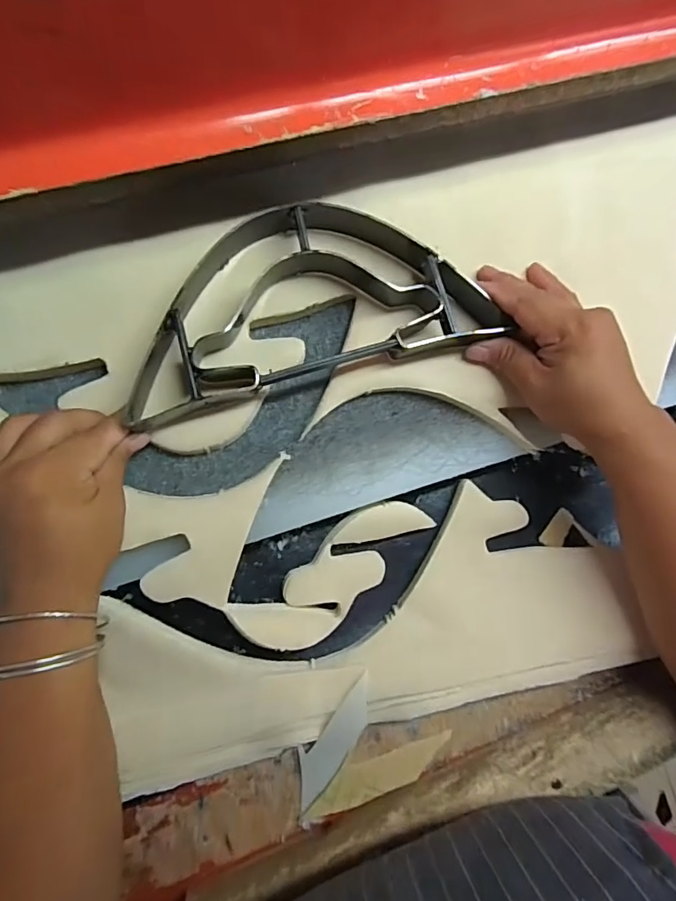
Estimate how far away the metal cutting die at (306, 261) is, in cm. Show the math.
Edges: (126, 423), (511, 318)
Physical size: about 27.4 cm
Size in the image = sqrt((511 - 126)^2 + (423 - 318)^2) = 399 px
Focal length: about 500 px
Distance = focal length * physical size / size in the image = 500 * 27.4 / 399 = 34.3 cm
